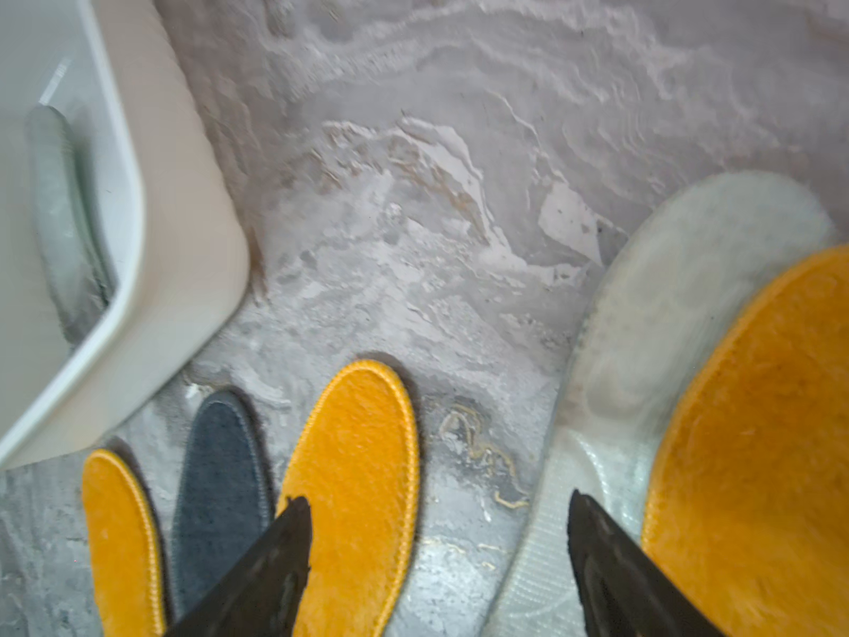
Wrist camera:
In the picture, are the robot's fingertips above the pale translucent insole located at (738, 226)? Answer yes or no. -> no
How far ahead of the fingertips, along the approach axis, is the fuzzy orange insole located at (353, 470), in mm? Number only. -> 64
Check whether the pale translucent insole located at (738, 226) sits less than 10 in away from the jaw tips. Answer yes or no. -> yes
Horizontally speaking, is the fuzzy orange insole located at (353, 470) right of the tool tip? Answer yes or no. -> no
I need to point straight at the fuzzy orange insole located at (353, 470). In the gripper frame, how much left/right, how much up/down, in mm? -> left by 47; down by 57
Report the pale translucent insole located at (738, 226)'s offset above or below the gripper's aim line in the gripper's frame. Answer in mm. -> up by 59
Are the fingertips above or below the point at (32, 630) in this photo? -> above
